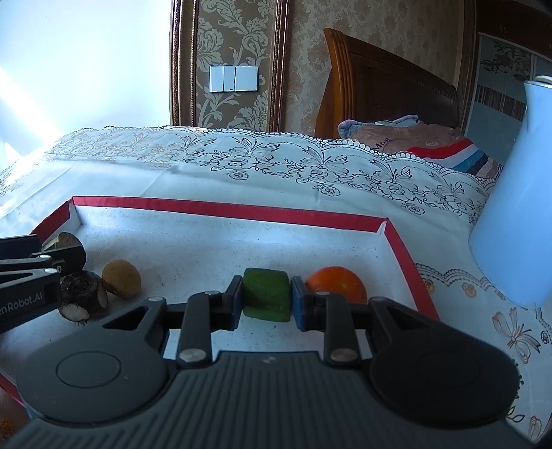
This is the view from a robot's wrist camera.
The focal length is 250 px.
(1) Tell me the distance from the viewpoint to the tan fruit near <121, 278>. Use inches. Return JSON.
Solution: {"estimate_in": 6.0}
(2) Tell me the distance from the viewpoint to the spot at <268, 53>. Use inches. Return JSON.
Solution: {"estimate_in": 30.6}
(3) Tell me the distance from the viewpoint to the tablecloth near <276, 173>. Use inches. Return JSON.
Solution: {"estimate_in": 14.1}
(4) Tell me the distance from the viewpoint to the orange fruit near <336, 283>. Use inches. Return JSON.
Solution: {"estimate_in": 6.0}
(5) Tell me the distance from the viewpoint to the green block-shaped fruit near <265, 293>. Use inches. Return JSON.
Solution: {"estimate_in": 4.9}
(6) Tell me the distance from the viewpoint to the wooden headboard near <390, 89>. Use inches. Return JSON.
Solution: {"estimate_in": 44.0}
